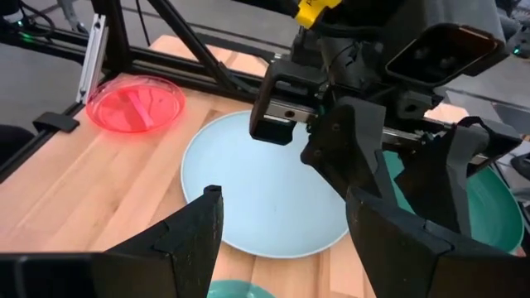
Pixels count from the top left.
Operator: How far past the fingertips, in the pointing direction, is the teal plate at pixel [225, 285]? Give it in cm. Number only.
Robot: 12.6
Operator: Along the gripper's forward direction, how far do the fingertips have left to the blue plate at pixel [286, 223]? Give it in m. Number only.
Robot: 0.202
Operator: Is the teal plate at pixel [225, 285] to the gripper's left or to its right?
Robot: left
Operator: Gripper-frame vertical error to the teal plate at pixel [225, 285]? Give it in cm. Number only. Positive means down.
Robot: 18.6
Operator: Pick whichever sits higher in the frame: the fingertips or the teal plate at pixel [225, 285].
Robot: the fingertips
